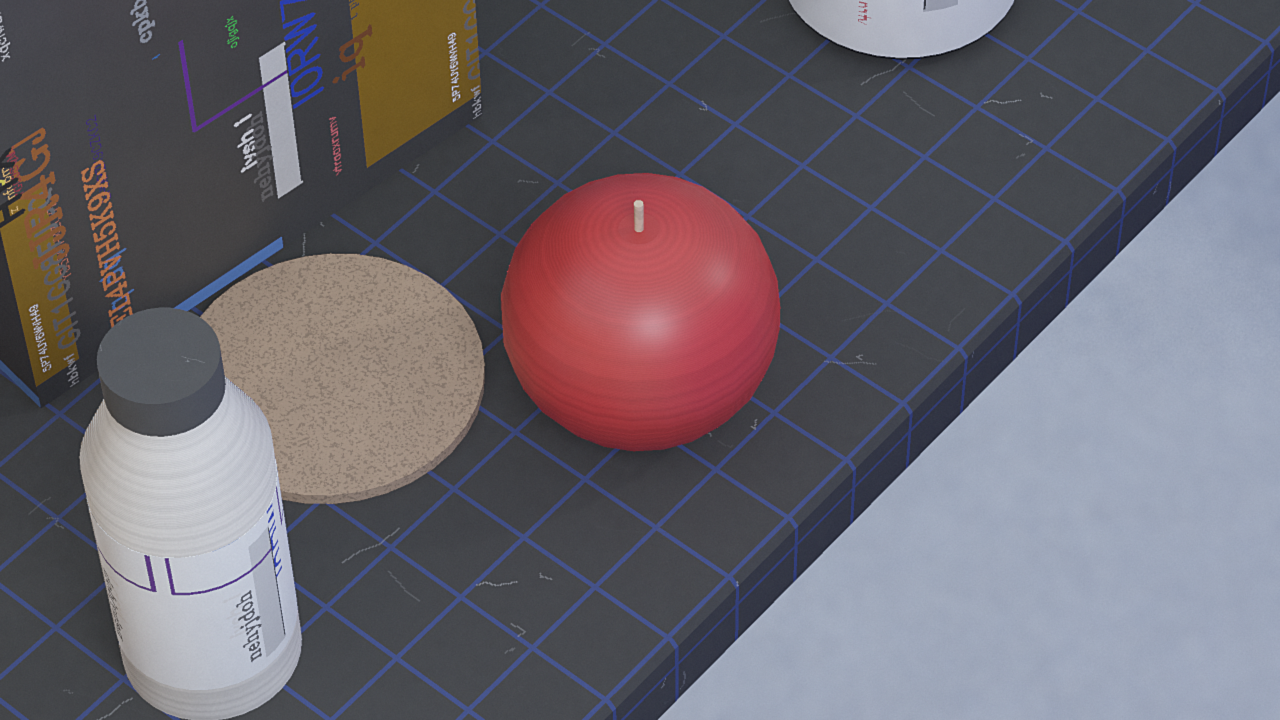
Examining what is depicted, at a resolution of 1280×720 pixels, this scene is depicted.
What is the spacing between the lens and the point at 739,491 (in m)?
1.020

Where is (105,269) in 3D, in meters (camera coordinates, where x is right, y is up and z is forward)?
(-0.149, 0.025, 1.022)

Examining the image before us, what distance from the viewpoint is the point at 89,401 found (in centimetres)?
104.3

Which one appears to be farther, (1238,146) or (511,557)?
(1238,146)

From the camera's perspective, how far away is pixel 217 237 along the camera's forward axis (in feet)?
3.445

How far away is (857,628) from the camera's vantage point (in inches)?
81.07

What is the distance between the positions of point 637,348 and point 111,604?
15.4 centimetres

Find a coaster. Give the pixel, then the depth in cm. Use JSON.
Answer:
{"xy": [351, 371], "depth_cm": 104.3}

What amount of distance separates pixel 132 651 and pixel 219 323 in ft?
0.417

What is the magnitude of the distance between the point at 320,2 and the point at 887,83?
0.627 feet

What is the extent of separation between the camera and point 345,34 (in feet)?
3.394

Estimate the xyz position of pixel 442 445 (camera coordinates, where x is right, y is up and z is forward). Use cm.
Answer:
(-5.5, -2.4, 102.6)

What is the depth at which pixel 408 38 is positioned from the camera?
3.468 feet

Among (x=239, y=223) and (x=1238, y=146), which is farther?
(x=1238, y=146)

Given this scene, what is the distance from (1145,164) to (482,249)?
0.654 ft

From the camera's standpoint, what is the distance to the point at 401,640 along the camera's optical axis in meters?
0.991

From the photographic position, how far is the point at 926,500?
6.934 ft

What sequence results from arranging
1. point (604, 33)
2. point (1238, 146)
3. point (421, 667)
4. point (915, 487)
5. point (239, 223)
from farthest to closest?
point (1238, 146), point (915, 487), point (604, 33), point (239, 223), point (421, 667)
